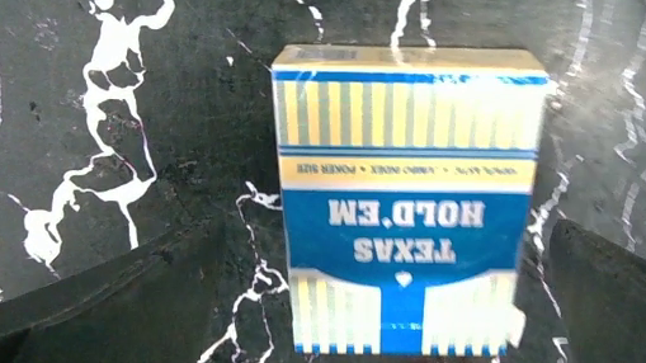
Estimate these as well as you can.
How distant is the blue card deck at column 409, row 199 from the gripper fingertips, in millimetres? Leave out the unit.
13

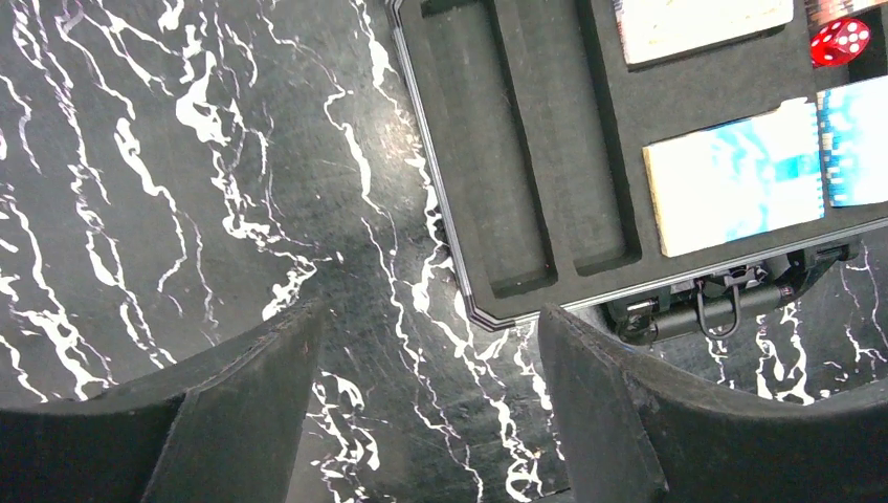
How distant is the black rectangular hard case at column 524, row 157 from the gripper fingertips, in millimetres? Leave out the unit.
160

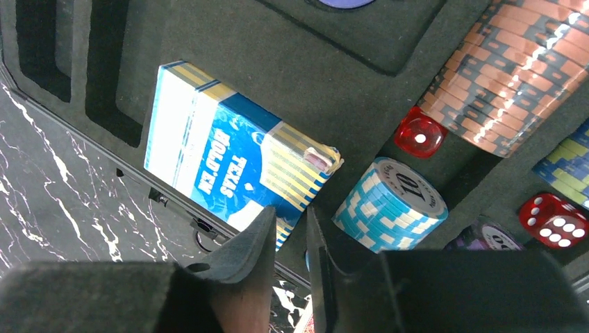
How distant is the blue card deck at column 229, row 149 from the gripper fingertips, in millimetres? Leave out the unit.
41

